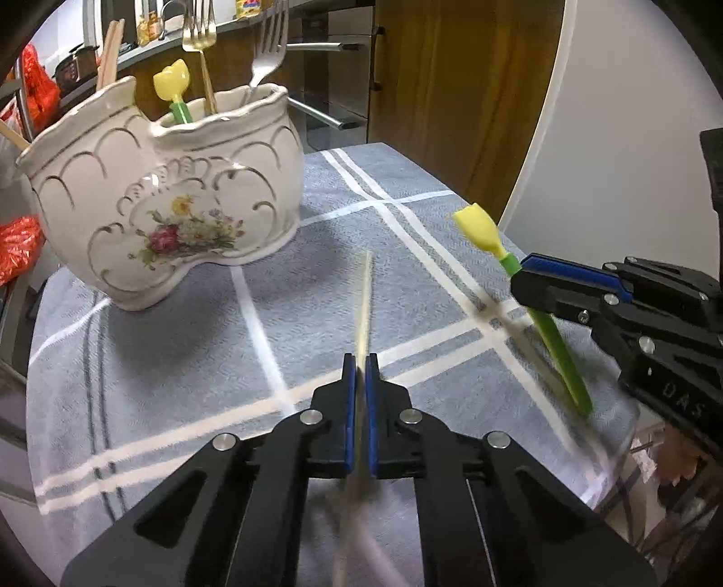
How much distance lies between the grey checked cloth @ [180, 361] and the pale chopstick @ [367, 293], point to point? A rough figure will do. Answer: It comes to 11 centimeters.
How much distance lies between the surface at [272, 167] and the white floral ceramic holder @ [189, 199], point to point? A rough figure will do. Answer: It comes to 5 centimeters.
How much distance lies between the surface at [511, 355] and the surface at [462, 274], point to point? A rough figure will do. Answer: It comes to 6 centimeters.
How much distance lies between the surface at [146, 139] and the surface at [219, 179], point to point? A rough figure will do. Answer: It comes to 5 centimeters.
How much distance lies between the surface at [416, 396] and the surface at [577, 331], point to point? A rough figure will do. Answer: It comes to 12 centimeters.
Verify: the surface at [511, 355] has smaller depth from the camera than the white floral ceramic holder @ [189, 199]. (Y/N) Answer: N
